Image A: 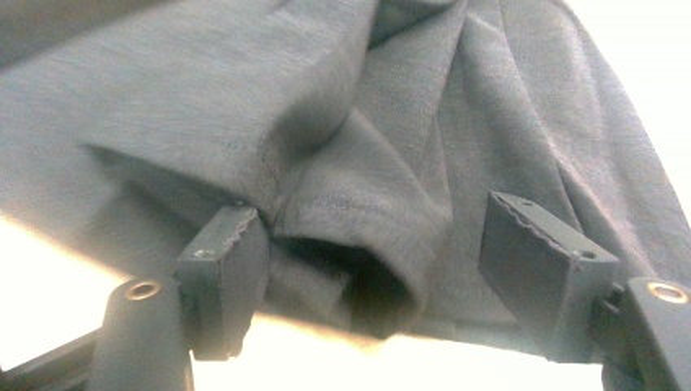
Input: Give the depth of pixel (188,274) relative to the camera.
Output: 7 centimetres.
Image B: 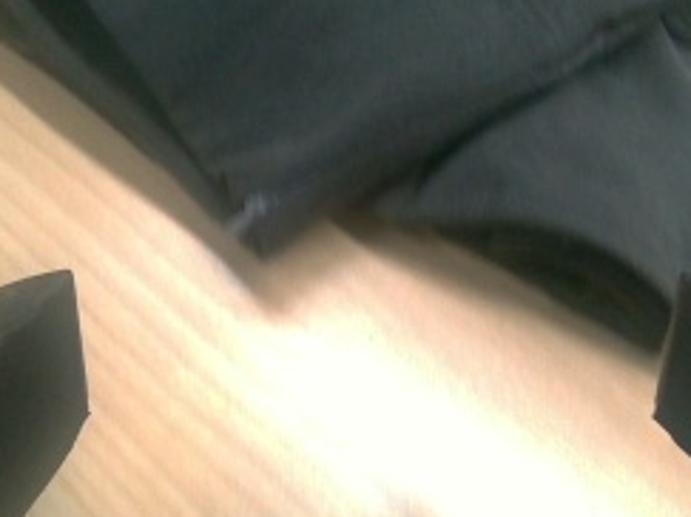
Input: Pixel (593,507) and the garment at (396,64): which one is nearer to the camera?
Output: Pixel (593,507).
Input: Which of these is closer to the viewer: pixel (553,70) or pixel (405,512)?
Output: Pixel (405,512).
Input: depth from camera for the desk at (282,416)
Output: 17 centimetres.
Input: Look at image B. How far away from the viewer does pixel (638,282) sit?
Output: 18 centimetres.
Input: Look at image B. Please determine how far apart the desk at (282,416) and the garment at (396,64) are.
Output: 11 centimetres.
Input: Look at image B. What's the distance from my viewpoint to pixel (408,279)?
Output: 19 centimetres.
